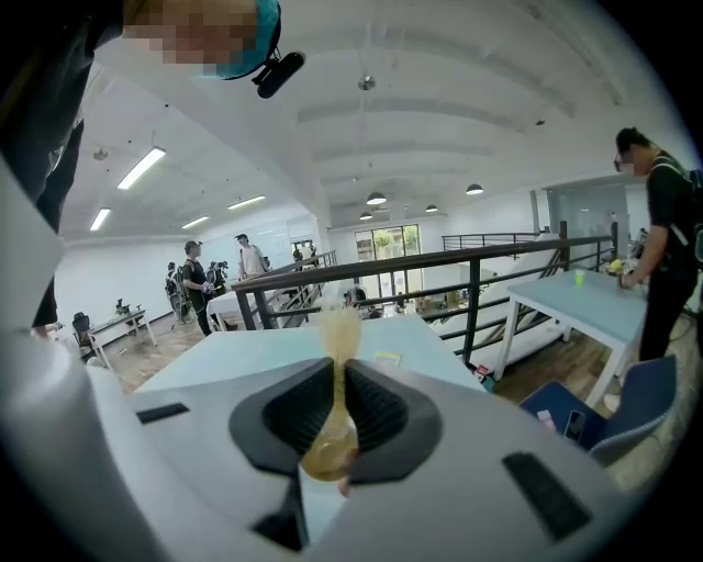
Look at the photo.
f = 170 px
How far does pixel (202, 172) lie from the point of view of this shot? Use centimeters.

261.0 cm

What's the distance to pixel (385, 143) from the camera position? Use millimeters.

3250 mm

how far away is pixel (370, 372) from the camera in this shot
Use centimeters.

8.5 cm

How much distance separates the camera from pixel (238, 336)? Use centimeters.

80.0 cm

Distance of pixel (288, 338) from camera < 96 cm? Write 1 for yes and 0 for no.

1

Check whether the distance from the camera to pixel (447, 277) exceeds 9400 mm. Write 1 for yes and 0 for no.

0

